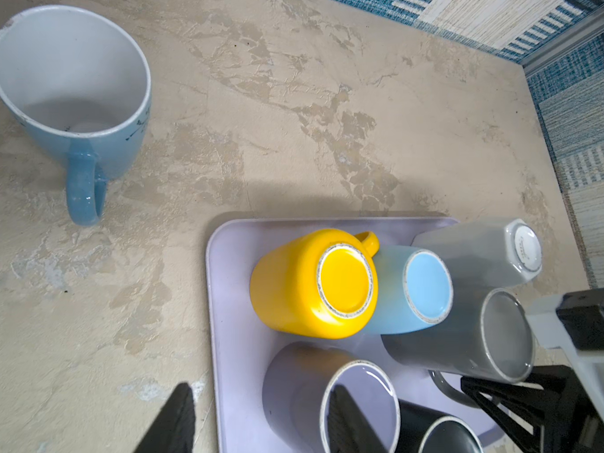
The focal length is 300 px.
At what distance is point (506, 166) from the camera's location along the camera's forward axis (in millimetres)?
586

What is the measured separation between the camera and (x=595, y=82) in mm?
672

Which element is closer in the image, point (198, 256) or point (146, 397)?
point (146, 397)

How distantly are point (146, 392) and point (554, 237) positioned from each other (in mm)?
711

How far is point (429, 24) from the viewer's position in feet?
1.948

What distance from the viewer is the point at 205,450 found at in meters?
0.241

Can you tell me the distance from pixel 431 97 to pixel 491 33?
26.2cm

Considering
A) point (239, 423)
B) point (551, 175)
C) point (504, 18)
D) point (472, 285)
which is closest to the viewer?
point (239, 423)

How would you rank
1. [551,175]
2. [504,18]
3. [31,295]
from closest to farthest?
[31,295]
[504,18]
[551,175]

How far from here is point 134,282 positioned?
0.798ft

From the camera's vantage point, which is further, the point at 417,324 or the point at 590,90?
the point at 590,90

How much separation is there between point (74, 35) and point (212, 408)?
28.4 centimetres

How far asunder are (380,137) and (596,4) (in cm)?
55.8

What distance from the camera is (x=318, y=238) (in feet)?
0.751

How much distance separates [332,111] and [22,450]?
0.431 metres

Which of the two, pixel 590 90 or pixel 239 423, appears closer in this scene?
pixel 239 423

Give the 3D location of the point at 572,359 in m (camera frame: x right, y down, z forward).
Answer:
(0.194, 0.091, 0.238)

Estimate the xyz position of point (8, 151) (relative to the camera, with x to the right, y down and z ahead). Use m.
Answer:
(-0.239, -0.057, 0.219)

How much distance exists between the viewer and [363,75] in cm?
45.2

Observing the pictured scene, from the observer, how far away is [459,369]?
0.288m

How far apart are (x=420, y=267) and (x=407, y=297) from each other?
2.9 centimetres

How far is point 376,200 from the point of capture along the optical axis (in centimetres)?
40.7

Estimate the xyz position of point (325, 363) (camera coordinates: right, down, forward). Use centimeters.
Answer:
(1.7, 10.0, 23.6)
